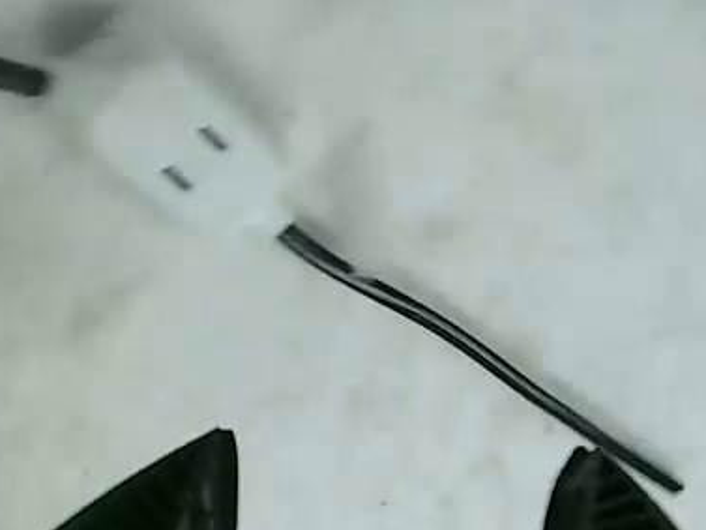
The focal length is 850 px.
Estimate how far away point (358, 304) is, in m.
0.23
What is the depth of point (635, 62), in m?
0.21
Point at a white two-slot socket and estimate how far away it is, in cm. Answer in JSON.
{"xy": [184, 145], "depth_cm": 21.8}
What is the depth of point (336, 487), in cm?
24.6
